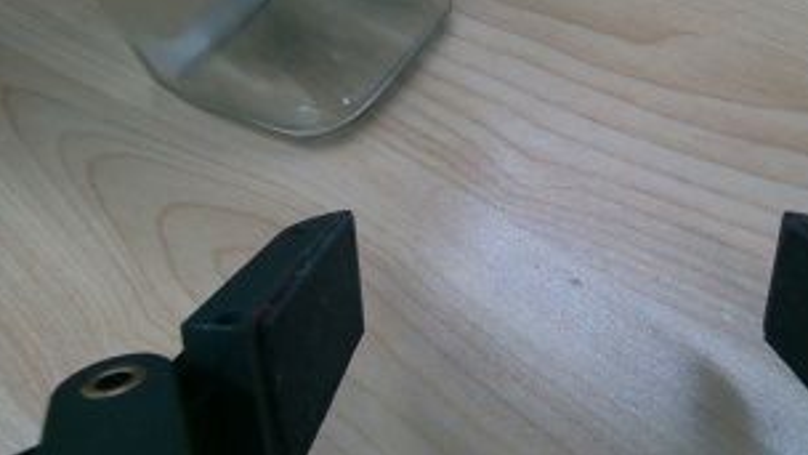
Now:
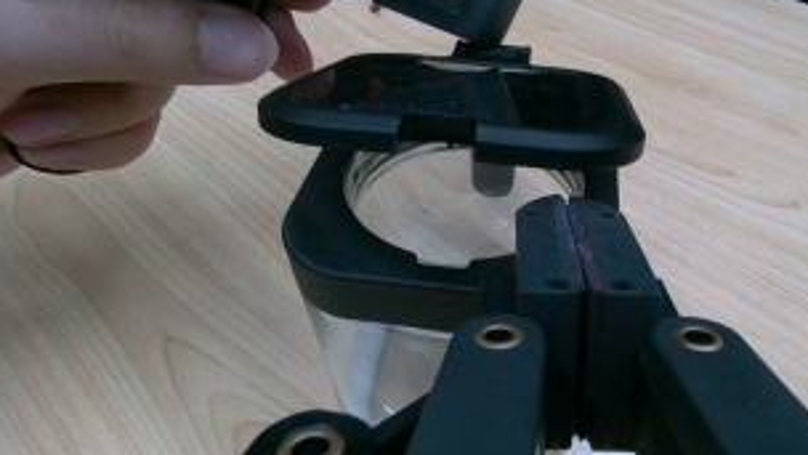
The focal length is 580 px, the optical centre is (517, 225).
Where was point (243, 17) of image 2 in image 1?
out of view
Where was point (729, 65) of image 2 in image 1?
out of view
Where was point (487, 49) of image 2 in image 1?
moved
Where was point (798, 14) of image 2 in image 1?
out of view
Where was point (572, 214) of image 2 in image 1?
out of view
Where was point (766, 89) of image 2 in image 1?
out of view
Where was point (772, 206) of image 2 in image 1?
out of view
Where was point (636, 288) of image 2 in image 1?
on the gripper
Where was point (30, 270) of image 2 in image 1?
out of view
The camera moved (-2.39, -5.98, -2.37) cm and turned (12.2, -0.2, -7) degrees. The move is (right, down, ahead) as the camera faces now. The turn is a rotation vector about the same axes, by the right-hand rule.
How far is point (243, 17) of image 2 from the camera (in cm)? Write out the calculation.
In image 1: out of view, so can't triangulate
Depth by eye ≈ 13.7 cm
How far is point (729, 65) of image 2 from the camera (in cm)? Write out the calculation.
In image 1: out of view, so can't triangulate
Depth by eye ≈ 35.6 cm
